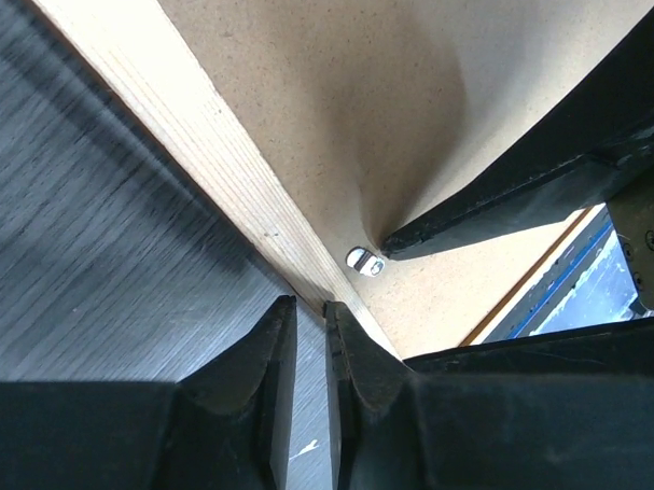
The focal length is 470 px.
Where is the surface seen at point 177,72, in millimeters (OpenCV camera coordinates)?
(-29, -33, 89)

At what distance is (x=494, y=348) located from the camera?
127mm

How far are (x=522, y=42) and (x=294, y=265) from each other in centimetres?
10.8

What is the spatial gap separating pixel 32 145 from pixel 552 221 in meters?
0.146

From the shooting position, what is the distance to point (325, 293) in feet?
0.478

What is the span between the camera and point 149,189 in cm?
10.9

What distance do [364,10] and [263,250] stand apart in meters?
0.063

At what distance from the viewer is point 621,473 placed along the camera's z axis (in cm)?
3.0

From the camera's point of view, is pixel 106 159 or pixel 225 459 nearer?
pixel 225 459

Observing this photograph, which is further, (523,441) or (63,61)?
(63,61)

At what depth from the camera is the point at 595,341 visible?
107mm

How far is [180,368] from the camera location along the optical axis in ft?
0.488

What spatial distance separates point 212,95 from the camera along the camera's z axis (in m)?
0.095

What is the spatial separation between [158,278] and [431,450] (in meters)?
0.107

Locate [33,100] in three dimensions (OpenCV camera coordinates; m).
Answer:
(-0.054, -0.027, 0.085)

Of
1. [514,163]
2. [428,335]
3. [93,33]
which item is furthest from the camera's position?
[428,335]

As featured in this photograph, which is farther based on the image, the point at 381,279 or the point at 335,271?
the point at 381,279

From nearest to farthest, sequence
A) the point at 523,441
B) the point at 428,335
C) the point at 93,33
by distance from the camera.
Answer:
the point at 523,441
the point at 93,33
the point at 428,335

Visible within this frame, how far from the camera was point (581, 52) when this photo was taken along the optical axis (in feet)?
0.605

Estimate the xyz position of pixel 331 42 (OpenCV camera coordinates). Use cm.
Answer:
(0.1, -4.7, 10.9)

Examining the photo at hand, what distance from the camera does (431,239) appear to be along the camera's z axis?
0.146 meters

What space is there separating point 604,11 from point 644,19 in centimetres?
10.1

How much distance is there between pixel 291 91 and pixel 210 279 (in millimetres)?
60
